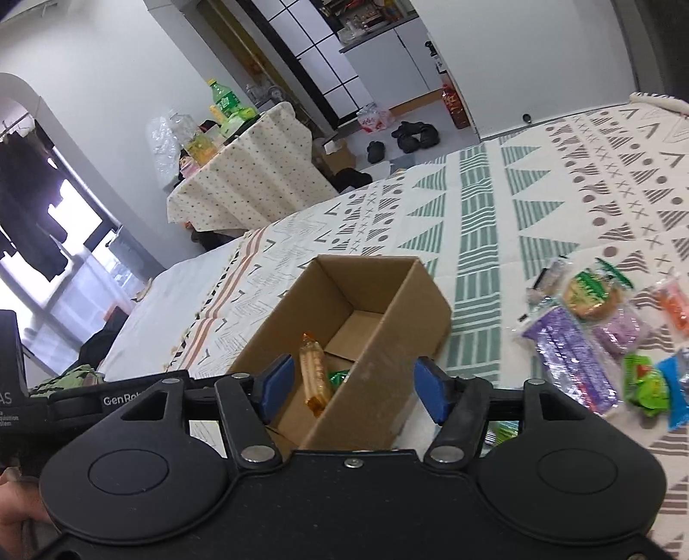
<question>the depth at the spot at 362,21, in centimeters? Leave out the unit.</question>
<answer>212.0</answer>
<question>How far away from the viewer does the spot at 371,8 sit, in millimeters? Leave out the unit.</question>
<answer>2087</answer>
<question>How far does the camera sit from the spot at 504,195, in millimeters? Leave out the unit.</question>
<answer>418</answer>
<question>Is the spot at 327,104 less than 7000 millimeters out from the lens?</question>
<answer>Yes</answer>
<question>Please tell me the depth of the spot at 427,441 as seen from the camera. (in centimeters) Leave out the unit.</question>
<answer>25.1</answer>
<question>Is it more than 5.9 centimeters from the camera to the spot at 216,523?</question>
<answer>No</answer>
